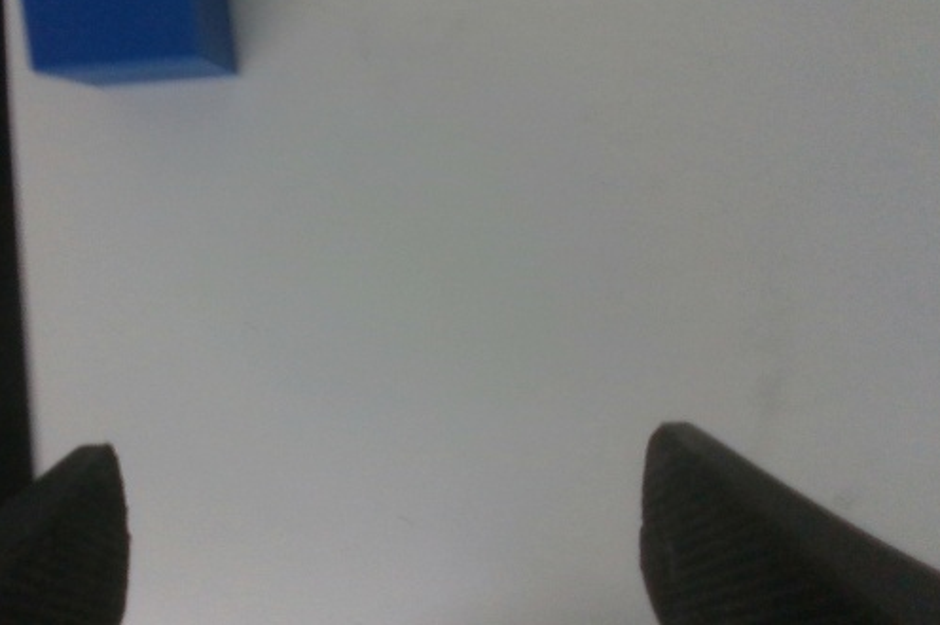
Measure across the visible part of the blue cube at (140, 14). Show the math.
Physical size ≈ 6.6 cm
Opposite edges: (23, 14), (232, 14)
Size in the image = 232 − 23 = 209 px
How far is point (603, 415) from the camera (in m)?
0.30
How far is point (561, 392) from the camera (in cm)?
30.5
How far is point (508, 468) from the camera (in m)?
0.31
